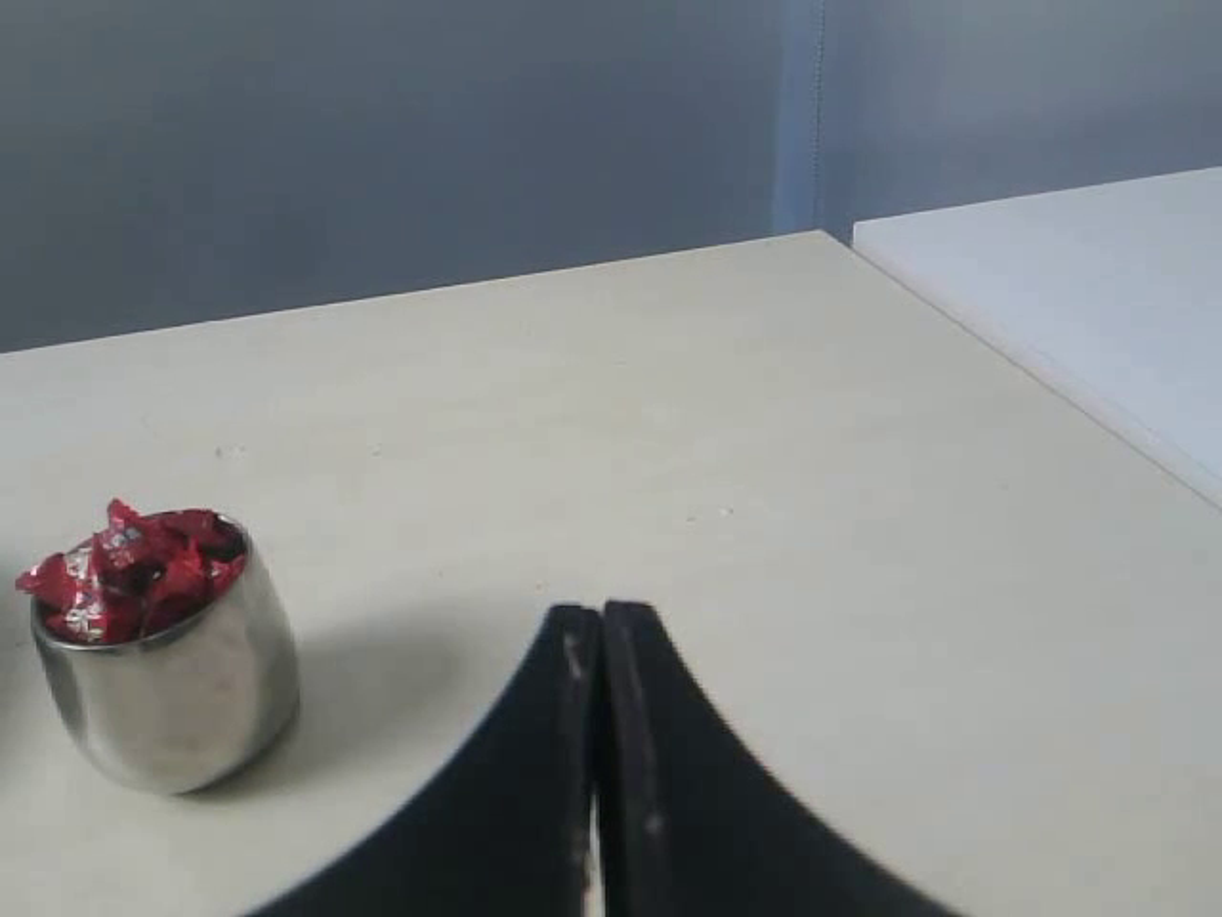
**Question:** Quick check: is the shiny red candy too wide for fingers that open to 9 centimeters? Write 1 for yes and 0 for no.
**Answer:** 0

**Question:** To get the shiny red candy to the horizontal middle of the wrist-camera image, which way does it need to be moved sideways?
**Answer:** right

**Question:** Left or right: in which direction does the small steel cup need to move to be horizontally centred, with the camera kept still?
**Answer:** right

